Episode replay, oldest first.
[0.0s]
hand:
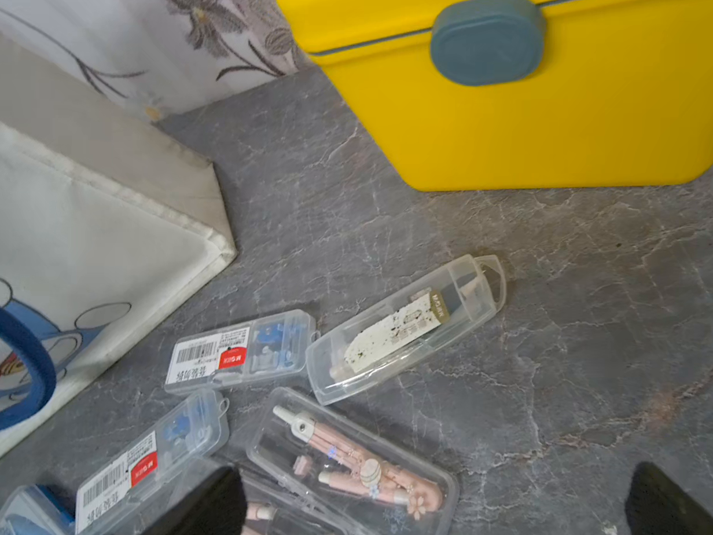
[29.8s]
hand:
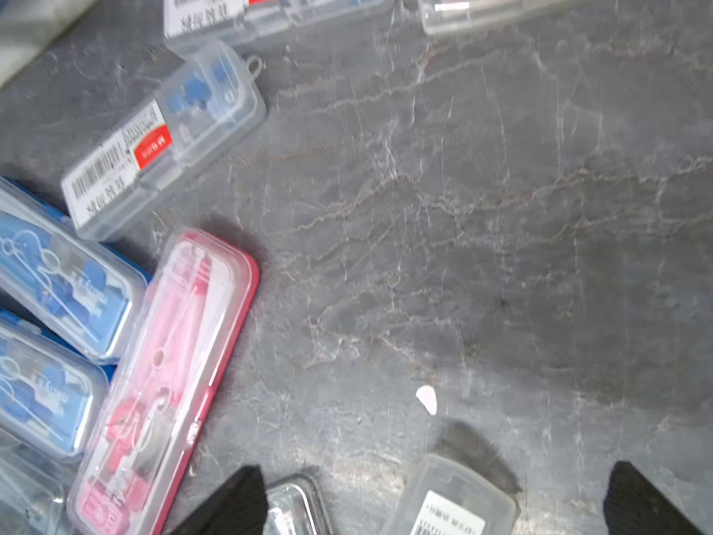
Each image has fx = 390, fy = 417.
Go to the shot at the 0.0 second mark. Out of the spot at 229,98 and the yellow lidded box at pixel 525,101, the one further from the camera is the spot at 229,98.
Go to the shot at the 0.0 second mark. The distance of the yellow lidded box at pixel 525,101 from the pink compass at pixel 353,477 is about 21.2 cm.
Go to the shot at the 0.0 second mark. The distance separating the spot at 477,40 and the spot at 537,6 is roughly 2.5 cm.
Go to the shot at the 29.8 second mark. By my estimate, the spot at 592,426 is 14.1 cm from the camera.
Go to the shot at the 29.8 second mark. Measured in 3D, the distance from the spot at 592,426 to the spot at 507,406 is 3.4 cm.
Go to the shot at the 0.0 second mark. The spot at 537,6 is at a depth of 13.9 cm.
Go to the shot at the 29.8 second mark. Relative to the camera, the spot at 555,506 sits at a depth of 14.5 cm.
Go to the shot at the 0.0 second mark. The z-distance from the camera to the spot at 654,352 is 17.4 cm.
